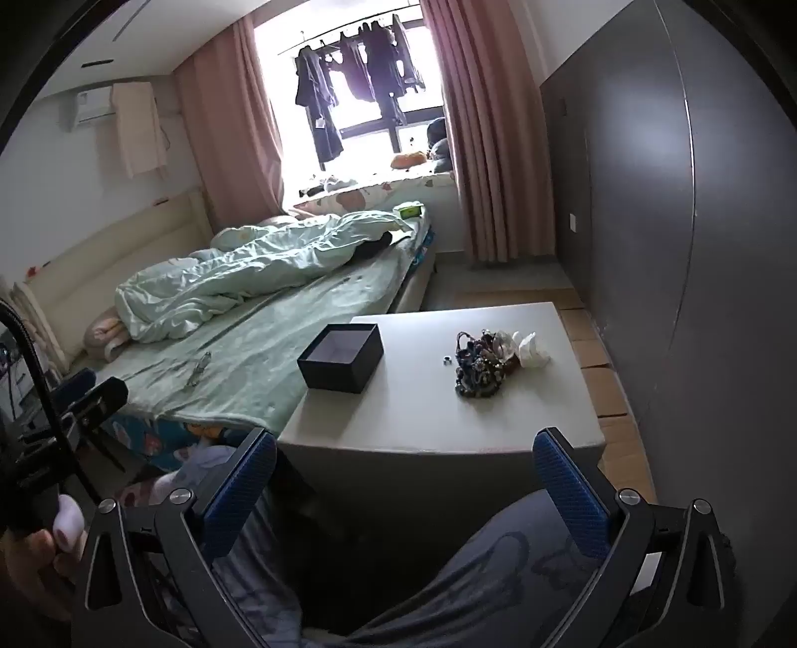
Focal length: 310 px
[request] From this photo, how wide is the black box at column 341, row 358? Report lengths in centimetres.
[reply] 14cm
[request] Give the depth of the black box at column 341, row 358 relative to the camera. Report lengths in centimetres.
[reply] 45cm
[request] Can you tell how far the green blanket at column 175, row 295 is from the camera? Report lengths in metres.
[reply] 1.06m
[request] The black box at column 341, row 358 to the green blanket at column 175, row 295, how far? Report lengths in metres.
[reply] 1.11m
